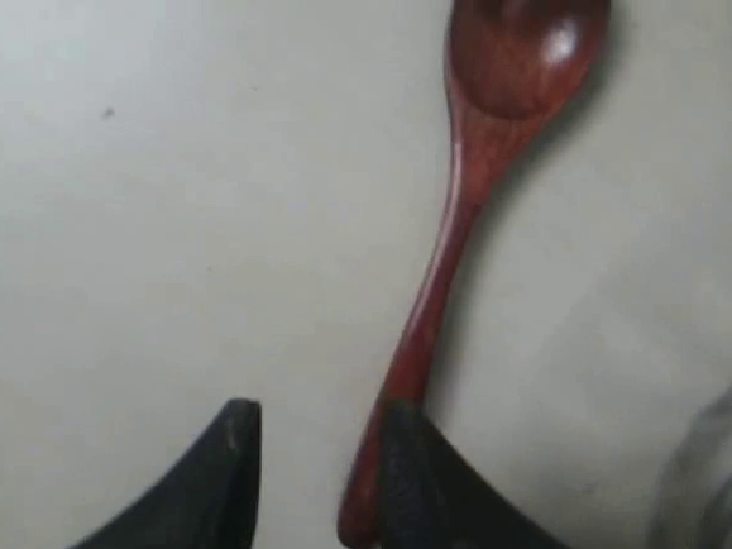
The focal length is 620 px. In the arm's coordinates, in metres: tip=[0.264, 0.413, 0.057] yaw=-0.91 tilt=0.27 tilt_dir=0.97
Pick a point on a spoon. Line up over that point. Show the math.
Spoon: pixel (520, 56)
Going straight down, the gripper lands at: (338, 364)
Offset right in the image ≈ 0.046 m
Offset up in the image ≈ 0.087 m
Image right, in the arm's axes = (cos(yaw), sin(yaw)) = (cos(-0.91), sin(-0.91)) = (0.614, -0.790)
Image up, in the arm's axes = (-sin(yaw), cos(yaw)) = (0.790, 0.614)
Move = offset right * image right + offset up * image up = 0.046 * (0.614, -0.790) + 0.087 * (0.790, 0.614) = (0.097, 0.017) m
Goal = tip + move = (0.264, 0.413) + (0.097, 0.017) = (0.361, 0.430) m
Length of the move = sqrt(0.097^2 + 0.017^2) = 0.098 m
Lined up already (within 0.02 m)? 0.098 >= 0.02, so no
